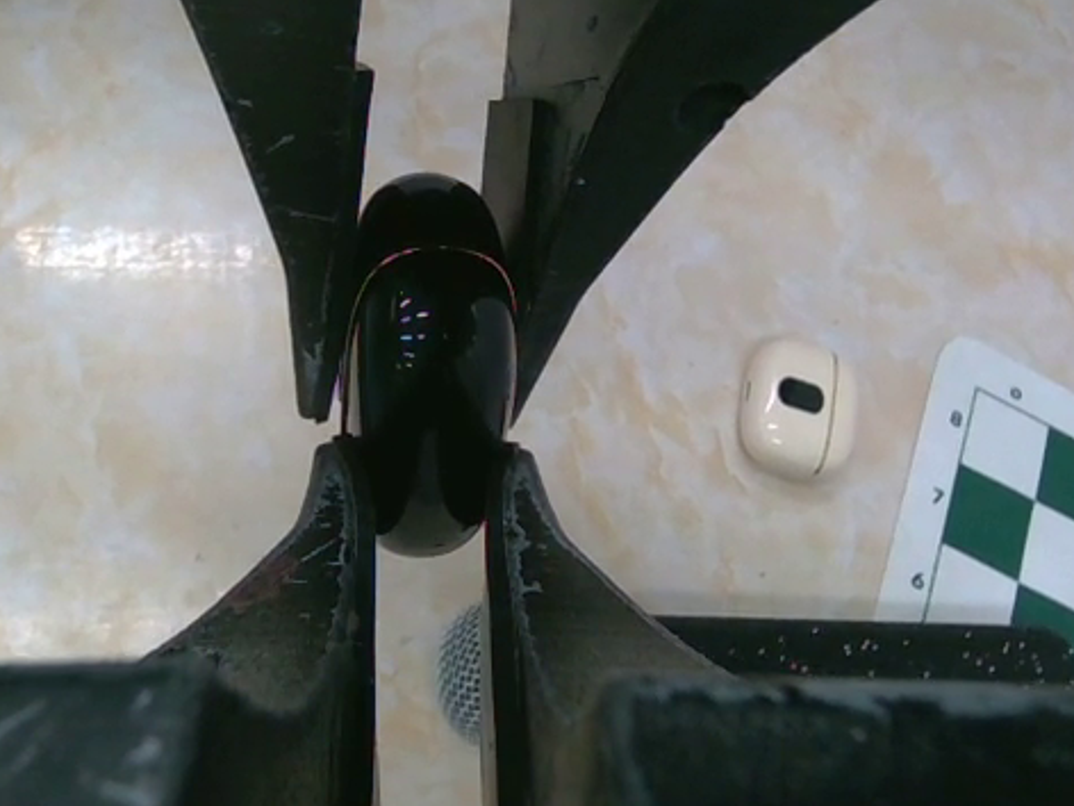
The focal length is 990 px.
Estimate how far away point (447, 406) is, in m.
0.128
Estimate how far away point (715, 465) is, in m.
0.386
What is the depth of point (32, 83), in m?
0.378
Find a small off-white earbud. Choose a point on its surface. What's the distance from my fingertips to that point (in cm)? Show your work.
Where the fingertips would meet: pixel (445, 471), depth ~ 14.9 cm
Small off-white earbud: pixel (795, 395), depth ~ 38.1 cm
Forward = object depth - fingertip depth = 38.1 - 14.9 = 23.2 cm
Right of the fingertips ~ 12.9 cm
Down from the fingertips ~ 0.3 cm
Distance = sqrt(forward**2 + right**2 + down**2) = sqrt(23.2**2 + 12.9**2 + 0.3**2) = 26.5 cm
